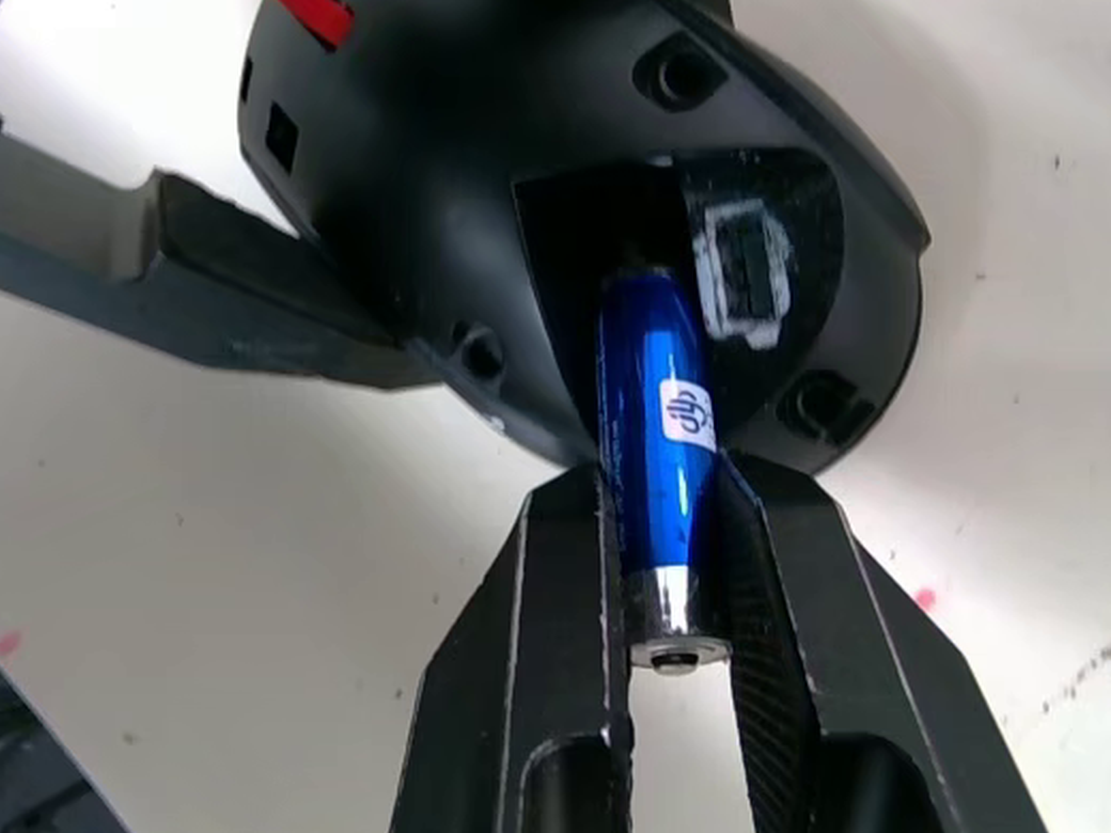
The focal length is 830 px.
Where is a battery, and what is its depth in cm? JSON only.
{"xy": [659, 449], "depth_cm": 9.3}
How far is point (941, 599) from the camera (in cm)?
11.5
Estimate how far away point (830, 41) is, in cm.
11.1
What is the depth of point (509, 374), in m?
0.10
